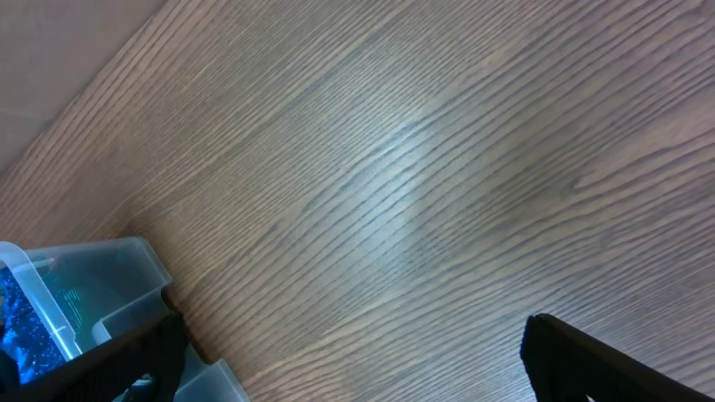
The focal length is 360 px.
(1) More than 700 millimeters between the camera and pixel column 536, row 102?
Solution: No.
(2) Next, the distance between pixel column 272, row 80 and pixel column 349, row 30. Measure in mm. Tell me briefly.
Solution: Roughly 89 millimeters.
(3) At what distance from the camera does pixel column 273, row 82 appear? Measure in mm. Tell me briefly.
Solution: Maybe 357 millimeters.
